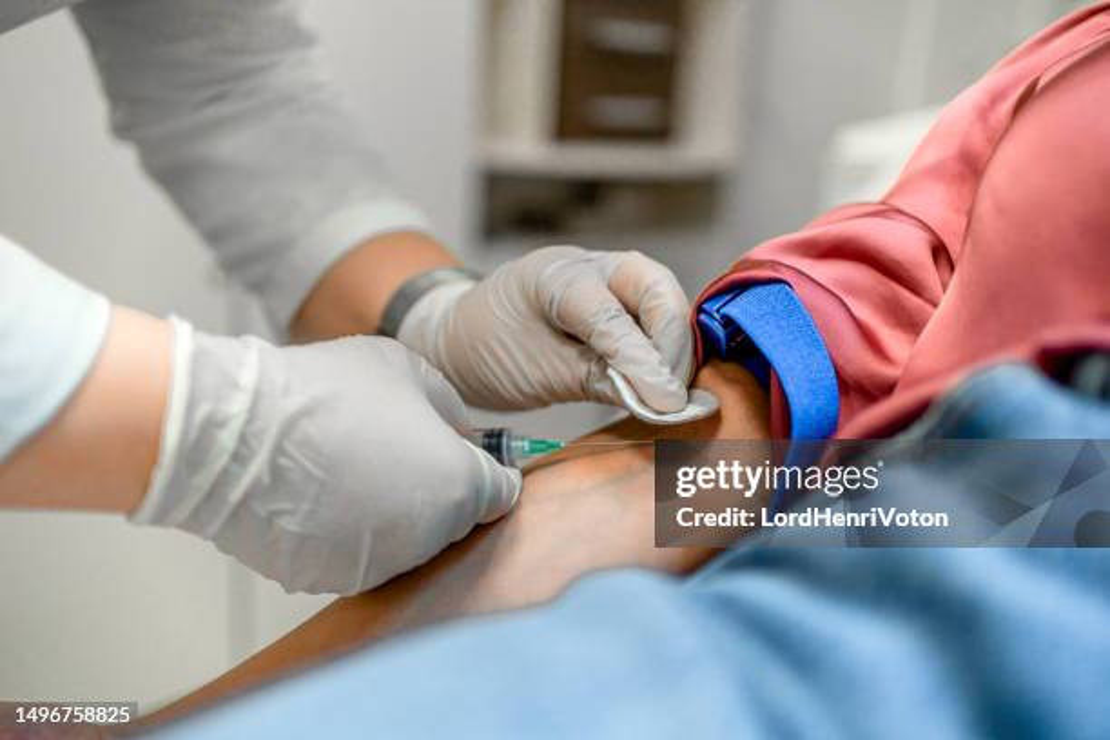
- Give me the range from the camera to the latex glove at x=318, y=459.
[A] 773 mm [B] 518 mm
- [B] 518 mm
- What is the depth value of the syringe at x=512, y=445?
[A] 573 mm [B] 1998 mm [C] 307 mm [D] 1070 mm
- [A] 573 mm
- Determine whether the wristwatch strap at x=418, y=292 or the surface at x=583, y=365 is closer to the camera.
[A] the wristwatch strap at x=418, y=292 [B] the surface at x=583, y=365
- [B] the surface at x=583, y=365
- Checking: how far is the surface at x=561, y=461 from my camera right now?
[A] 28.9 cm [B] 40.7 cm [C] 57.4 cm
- [C] 57.4 cm
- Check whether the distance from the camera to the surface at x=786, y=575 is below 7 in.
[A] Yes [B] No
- [B] No
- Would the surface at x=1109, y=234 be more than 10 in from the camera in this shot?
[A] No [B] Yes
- [B] Yes
